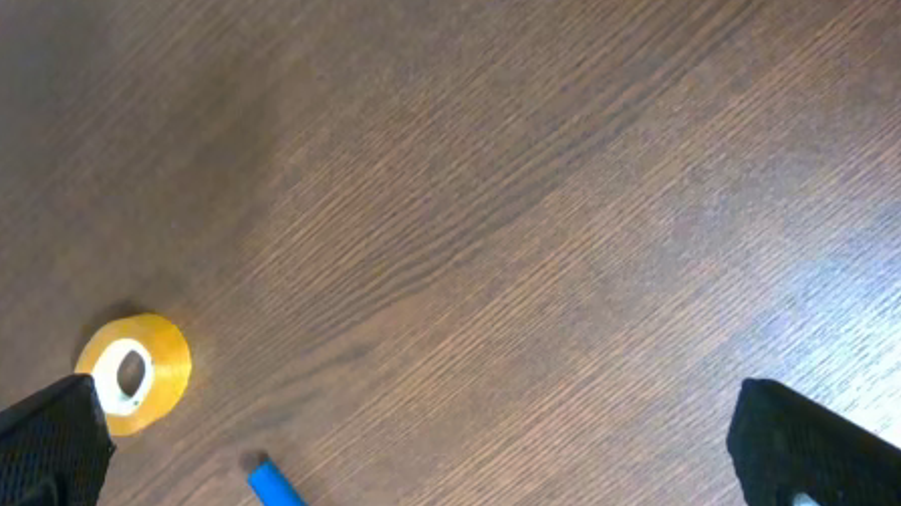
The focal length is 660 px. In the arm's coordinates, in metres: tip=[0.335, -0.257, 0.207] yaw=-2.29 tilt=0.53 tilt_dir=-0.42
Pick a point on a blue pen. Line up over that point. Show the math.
Blue pen: pixel (279, 504)
Where the gripper would land: (503, 276)
Offset right in the image ~ -0.106 m
Offset up in the image ~ -0.109 m
Image right, in the arm's axes = (cos(yaw), sin(yaw)) = (cos(-2.29), sin(-2.29)) = (-0.659, -0.752)
Image up, in the arm's axes = (-sin(yaw), cos(yaw)) = (0.752, -0.659)
Move = offset right * image right + offset up * image up = -0.106 * (-0.659, -0.752) + (-0.109) * (0.752, -0.659) = (-0.012, 0.152) m
Goal = tip + move = (0.335, -0.257) + (-0.012, 0.152) = (0.323, -0.105) m
Distance to move = sqrt((-0.012)**2 + 0.152**2) = 0.152 m
Lined up to begin with (within 0.02 m)? 0.152 >= 0.02, so no
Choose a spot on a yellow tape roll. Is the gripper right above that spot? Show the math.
Yellow tape roll: pixel (144, 333)
Where the gripper would land: (503, 276)
Offset right in the image ~ -0.175 m
Offset up in the image ~ -0.030 m
Image right, in the arm's axes = (cos(yaw), sin(yaw)) = (cos(-2.29), sin(-2.29)) = (-0.659, -0.752)
Image up, in the arm's axes = (-sin(yaw), cos(yaw)) = (0.752, -0.659)
Move = offset right * image right + offset up * image up = -0.175 * (-0.659, -0.752) + (-0.030) * (0.752, -0.659) = (0.093, 0.151) m
Goal = tip + move = (0.335, -0.257) + (0.093, 0.151) = (0.428, -0.106) m
Distance to move = sqrt(0.093**2 + 0.151**2) = 0.177 m
Lined up (within 0.02 m)? 0.177 >= 0.02, so no
